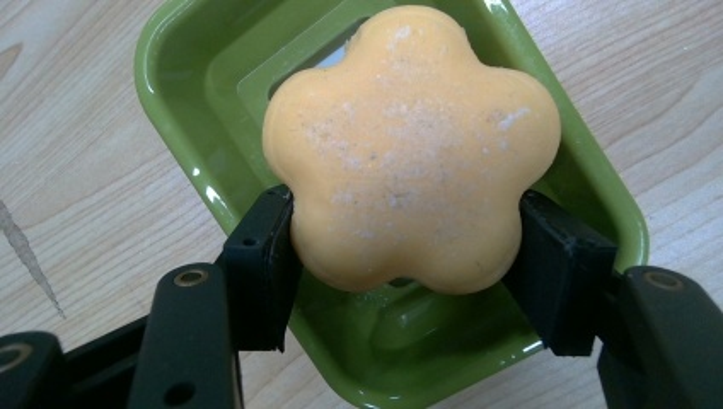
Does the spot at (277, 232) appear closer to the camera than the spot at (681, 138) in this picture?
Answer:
yep
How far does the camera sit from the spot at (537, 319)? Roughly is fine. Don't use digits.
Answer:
eight centimetres
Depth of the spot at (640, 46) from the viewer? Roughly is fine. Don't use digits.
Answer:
eleven centimetres
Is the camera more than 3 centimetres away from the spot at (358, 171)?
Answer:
yep
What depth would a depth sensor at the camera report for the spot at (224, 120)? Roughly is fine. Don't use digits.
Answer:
eleven centimetres
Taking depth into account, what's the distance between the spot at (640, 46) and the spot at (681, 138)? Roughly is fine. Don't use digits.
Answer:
three centimetres
